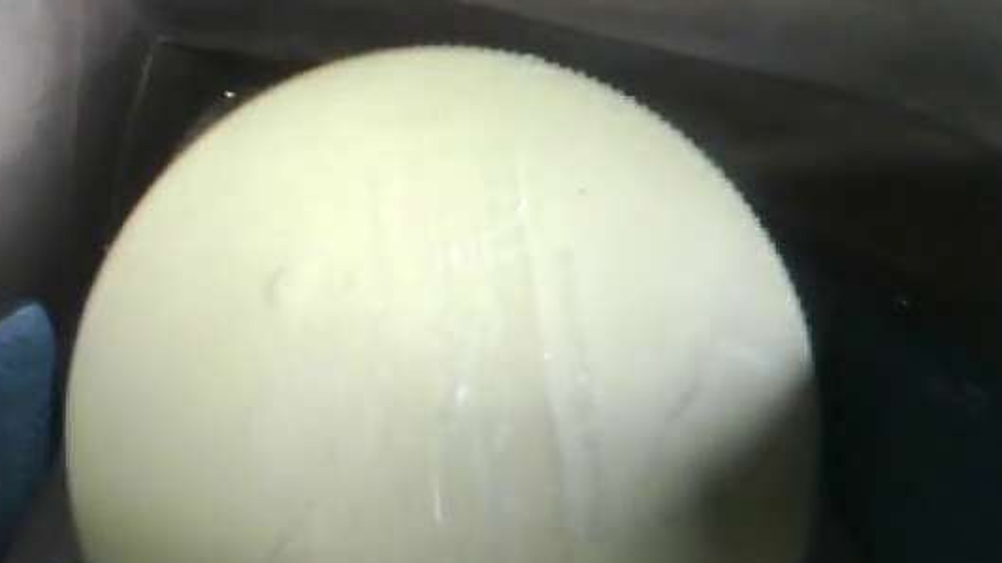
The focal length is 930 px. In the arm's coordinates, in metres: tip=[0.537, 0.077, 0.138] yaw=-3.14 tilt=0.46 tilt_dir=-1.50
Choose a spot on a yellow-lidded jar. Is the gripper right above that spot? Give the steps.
Yellow-lidded jar: at (443, 368)
Where the gripper would land: (433, 418)
Gap right in the image ≈ 0.000 m
Gap up in the image ≈ 0.012 m
Image right, in the arm's axes = (cos(yaw), sin(yaw)) = (cos(-3.14), sin(-3.14)) = (-1.000, -0.002)
Image up, in the arm's axes = (-sin(yaw), cos(yaw)) = (0.002, -1.000)
Move = gap right × image right + gap up × image up = 0.000 × (-1.000, -0.002) + 0.012 × (0.002, -1.000) = (0.000, -0.012) m
Goal = tip + move = (0.537, 0.077) + (0.000, -0.012) = (0.537, 0.065) m
Distance to move = √(0.000² + (-0.012)²) = 0.012 m
Lined up (within 0.02 m)? 0.012 < 0.02, so yes
